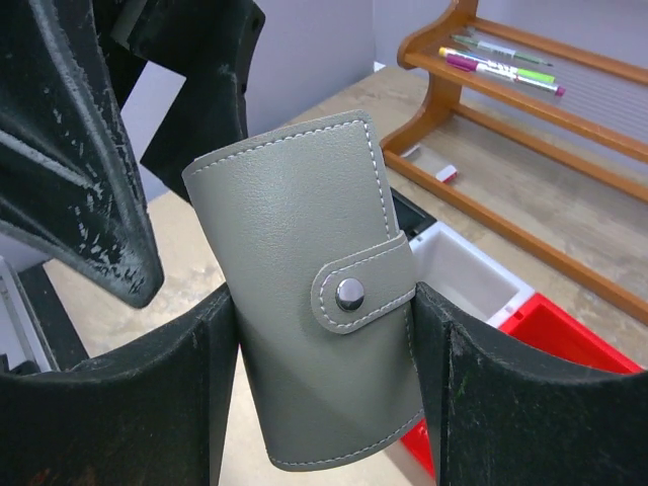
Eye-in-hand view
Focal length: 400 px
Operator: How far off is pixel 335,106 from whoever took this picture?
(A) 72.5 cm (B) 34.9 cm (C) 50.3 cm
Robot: (A) 72.5 cm
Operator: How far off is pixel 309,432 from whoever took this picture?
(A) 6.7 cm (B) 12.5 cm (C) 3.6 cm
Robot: (B) 12.5 cm
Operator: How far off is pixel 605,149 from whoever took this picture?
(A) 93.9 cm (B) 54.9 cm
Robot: (B) 54.9 cm
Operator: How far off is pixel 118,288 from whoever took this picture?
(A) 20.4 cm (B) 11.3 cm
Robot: (B) 11.3 cm
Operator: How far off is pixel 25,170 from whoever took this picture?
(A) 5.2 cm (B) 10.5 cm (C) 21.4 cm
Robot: (B) 10.5 cm
